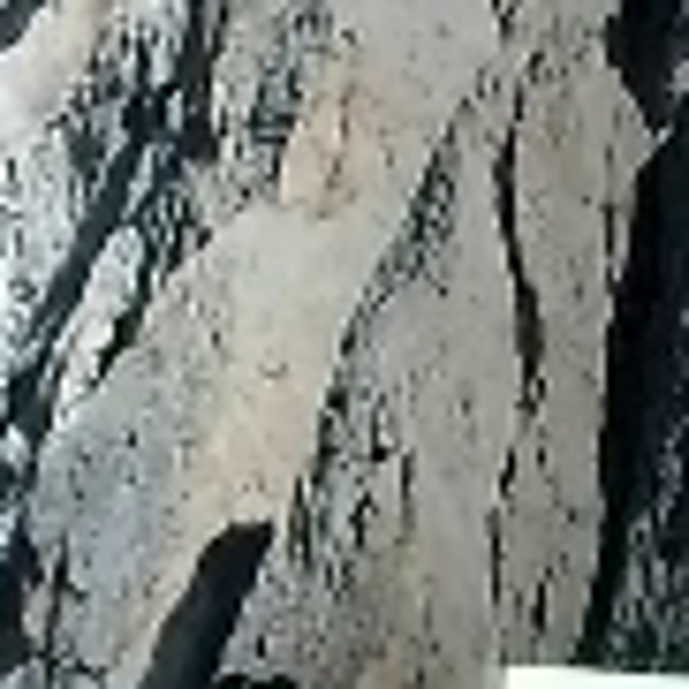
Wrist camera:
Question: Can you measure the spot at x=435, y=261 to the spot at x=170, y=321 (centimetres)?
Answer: 9.2

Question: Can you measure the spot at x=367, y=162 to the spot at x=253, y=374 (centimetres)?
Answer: 7.5

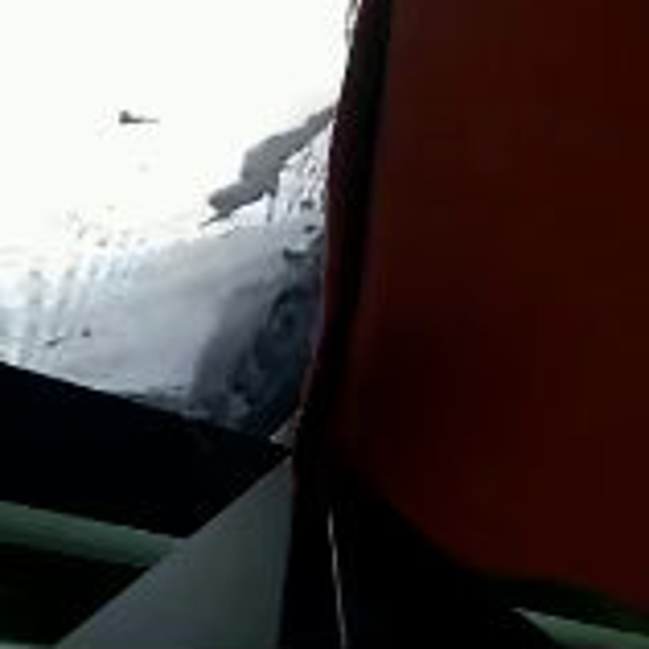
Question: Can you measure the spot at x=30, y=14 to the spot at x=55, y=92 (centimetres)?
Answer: 2.2

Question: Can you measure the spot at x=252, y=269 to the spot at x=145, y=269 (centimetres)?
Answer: 3.7

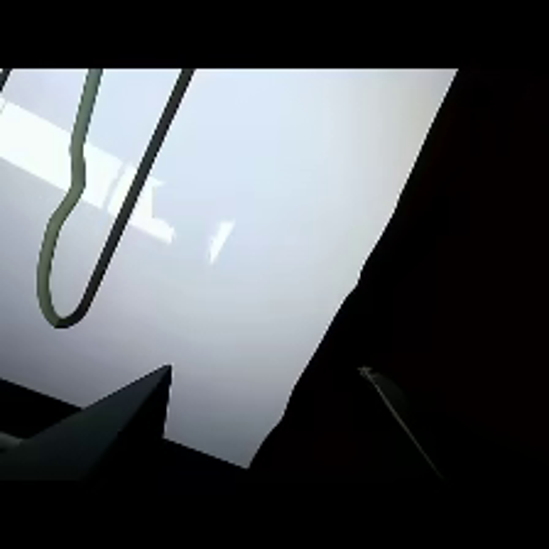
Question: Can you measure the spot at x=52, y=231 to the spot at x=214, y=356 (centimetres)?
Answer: 15.5

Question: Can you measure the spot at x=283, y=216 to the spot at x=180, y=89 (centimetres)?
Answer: 11.7

